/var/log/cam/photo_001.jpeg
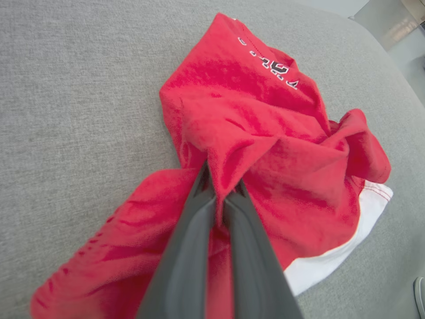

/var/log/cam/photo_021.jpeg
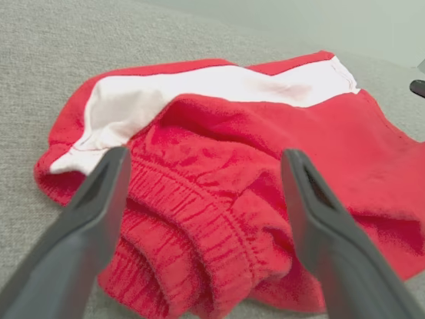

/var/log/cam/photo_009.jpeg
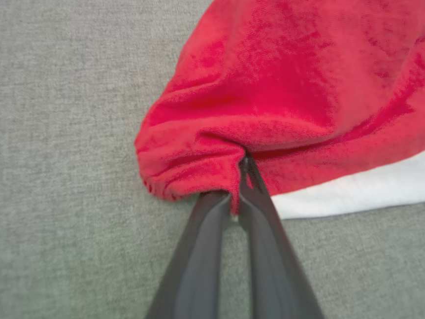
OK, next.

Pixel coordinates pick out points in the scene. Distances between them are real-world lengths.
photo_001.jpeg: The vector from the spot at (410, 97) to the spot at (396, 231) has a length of 34.9 centimetres.
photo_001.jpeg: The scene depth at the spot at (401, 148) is 31.9 centimetres.
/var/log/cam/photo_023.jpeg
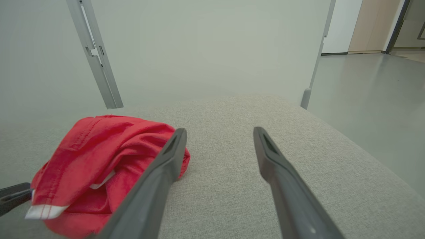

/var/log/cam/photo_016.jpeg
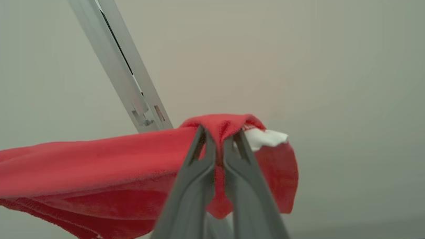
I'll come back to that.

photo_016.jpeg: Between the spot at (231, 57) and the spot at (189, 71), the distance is 7.5 centimetres.
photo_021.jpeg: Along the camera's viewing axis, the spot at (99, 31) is 26.7 centimetres out.
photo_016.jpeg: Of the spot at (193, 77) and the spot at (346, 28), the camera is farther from the spot at (193, 77).
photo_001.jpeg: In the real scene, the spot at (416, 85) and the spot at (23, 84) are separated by 256.3 centimetres, point to point.
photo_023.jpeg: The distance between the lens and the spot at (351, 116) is 132.4 centimetres.
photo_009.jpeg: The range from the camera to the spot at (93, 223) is 9.8 centimetres.
